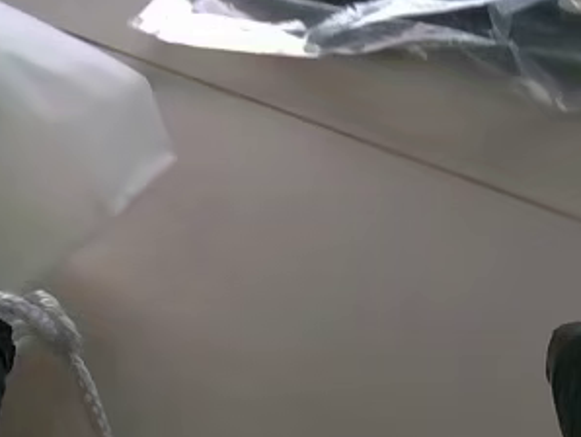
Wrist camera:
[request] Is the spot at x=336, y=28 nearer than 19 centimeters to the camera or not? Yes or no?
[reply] no
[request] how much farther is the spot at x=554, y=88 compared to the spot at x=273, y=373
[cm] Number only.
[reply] 10.2
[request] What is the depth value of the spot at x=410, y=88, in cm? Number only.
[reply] 26.0
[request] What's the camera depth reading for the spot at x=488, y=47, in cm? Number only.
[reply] 27.0
